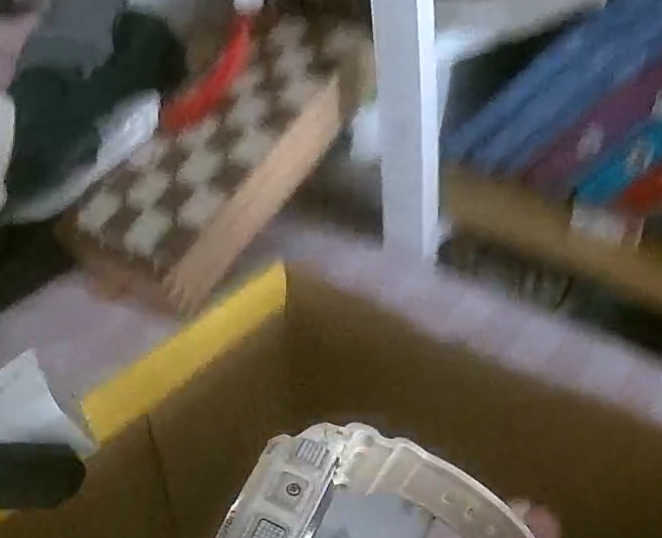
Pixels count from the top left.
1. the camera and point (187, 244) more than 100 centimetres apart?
no
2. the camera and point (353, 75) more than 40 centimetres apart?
yes
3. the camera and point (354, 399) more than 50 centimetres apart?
no
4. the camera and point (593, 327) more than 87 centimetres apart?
no
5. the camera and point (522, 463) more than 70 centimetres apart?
no
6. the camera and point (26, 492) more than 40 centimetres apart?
no
